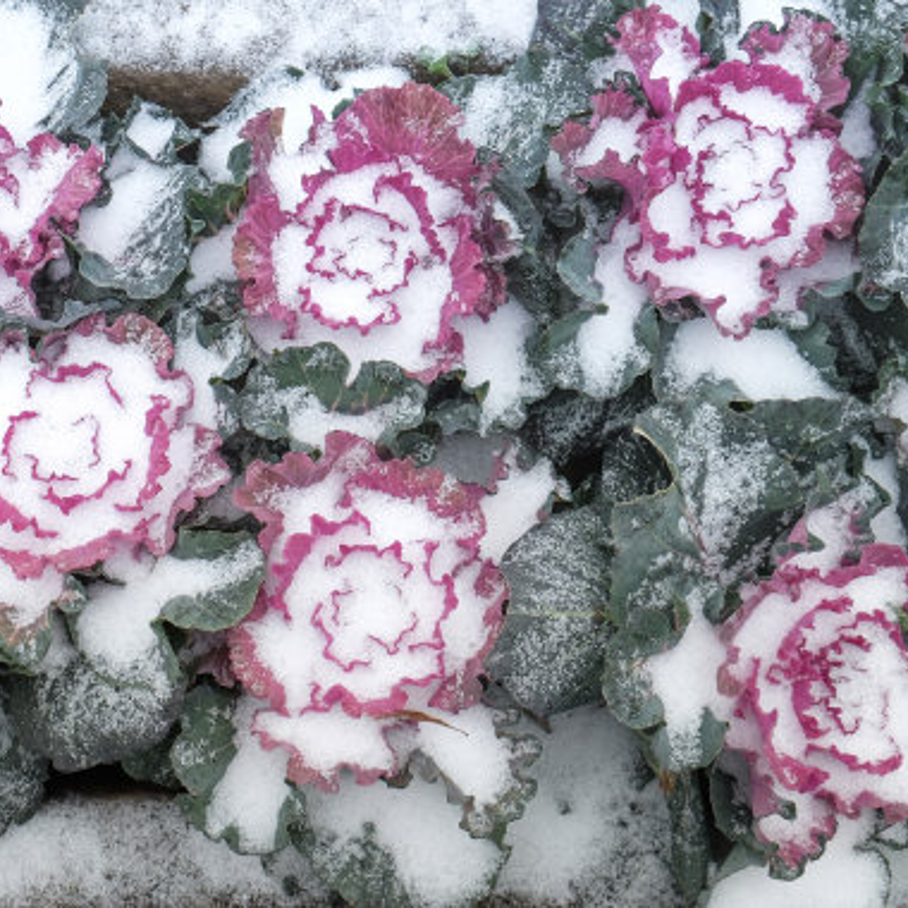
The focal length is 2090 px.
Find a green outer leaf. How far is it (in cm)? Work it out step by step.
Position in the image: (555, 615)
Edge pixels: (541, 713), (572, 512)
Size in the image = sqrt((572 - 541)^2 + (713 - 512)^2) = 203 px
Physical size ≈ 11.5 cm
Depth = focal length * physical size / size in the image = 2090 * 11.5 / 203 = 118.4 cm
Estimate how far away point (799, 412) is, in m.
1.196
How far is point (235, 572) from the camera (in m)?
1.158
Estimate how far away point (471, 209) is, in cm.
122.3
